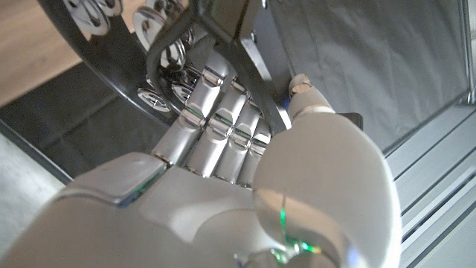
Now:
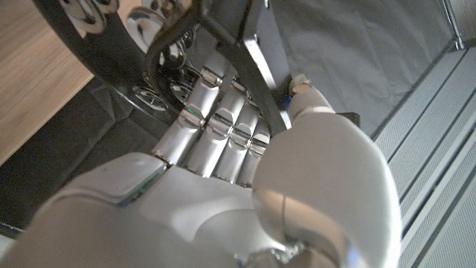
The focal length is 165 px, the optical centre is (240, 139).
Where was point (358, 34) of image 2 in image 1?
[382, 61]
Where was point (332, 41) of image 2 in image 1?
[356, 60]
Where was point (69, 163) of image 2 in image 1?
[99, 101]
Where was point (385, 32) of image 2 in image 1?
[407, 66]
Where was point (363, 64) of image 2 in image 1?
[380, 89]
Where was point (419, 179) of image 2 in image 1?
[405, 216]
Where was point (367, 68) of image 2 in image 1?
[382, 94]
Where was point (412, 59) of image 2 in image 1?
[425, 98]
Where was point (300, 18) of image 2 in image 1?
[333, 30]
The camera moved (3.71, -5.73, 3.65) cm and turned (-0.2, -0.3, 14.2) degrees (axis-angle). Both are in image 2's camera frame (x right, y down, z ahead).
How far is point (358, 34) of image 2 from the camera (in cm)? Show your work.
In image 1: (382, 61)
Lens distortion: small, but non-square pixels can throw off triangulation
Depth ≈ 61.7 cm
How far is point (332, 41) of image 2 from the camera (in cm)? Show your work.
In image 1: (356, 60)
Lens distortion: small, but non-square pixels can throw off triangulation
Depth ≈ 59.5 cm
